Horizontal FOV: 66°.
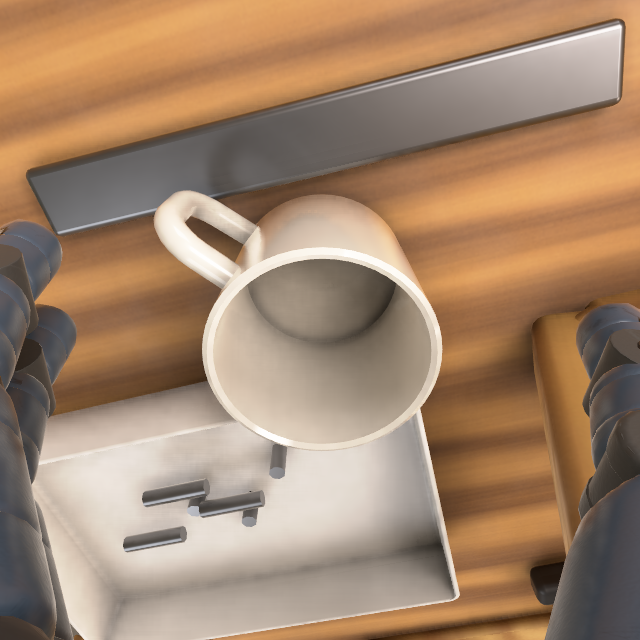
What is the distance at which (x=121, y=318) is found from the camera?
0.27 meters

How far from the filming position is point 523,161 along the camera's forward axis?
9.15 inches

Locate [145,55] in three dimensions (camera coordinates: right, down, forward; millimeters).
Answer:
(-75, -114, 212)

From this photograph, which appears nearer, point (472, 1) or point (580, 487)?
point (580, 487)

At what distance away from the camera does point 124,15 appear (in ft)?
0.67

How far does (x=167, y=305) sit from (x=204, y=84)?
0.11 meters

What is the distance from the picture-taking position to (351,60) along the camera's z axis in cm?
21.2

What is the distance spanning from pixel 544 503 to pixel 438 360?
0.734 ft

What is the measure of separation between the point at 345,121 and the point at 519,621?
407 mm

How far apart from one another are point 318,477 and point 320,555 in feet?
0.26

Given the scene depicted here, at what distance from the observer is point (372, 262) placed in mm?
165

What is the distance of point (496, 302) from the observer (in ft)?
0.88

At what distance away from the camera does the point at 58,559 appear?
0.33m

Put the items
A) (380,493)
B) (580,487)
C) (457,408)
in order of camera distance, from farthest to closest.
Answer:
(380,493) → (457,408) → (580,487)

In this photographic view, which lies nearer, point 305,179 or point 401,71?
point 401,71

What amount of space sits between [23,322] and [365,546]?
12.75 inches

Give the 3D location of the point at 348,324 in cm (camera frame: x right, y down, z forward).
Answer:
(1.6, 0.2, 26.7)

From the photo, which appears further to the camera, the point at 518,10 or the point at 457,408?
the point at 457,408

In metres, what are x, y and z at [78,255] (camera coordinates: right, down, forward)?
(-0.126, -0.034, 0.255)

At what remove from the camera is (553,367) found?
232 millimetres

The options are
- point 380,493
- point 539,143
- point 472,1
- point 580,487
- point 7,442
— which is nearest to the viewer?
point 7,442

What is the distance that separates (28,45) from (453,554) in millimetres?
401

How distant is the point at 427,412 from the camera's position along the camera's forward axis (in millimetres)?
303
